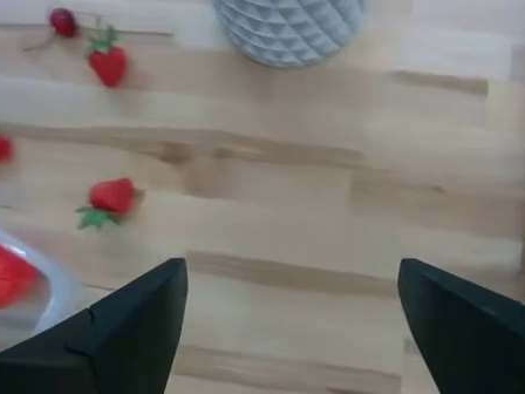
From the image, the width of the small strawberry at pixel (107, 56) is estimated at 0.03 m.
